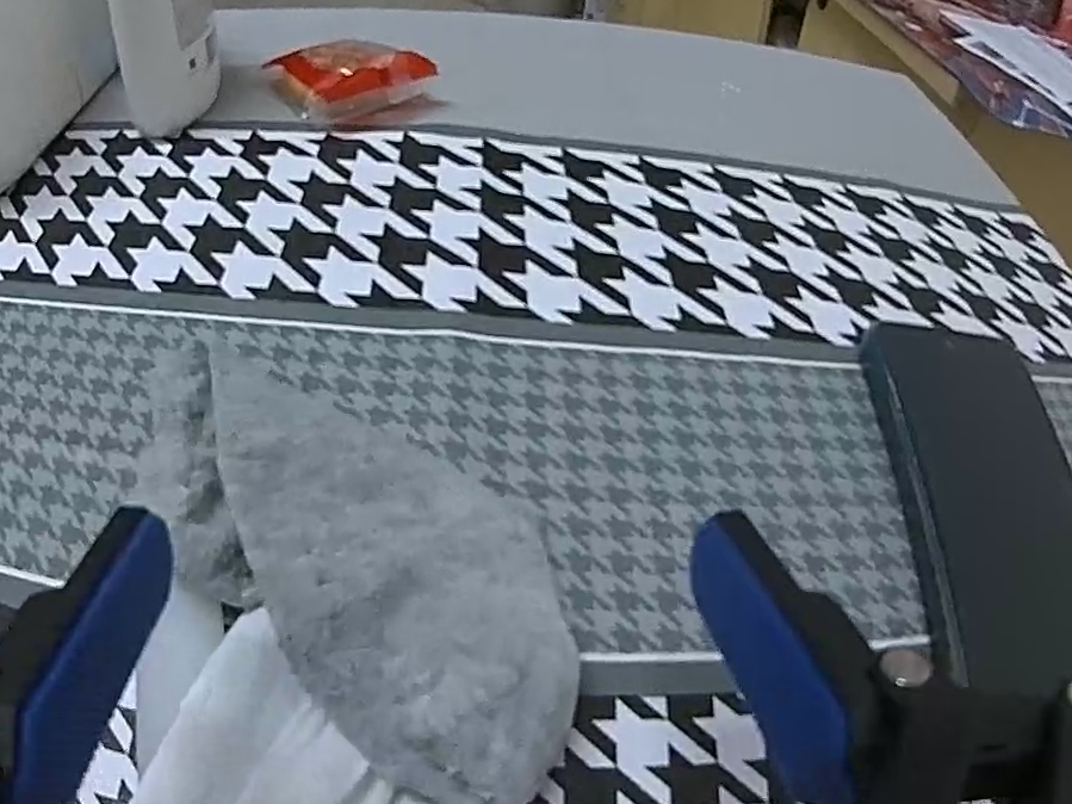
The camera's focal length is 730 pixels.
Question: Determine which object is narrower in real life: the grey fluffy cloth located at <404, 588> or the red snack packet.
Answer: The red snack packet.

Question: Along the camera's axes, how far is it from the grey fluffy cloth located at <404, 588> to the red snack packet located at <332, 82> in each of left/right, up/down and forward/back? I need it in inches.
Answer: 1.6 in to the left, 6.7 in up, 6.5 in forward.

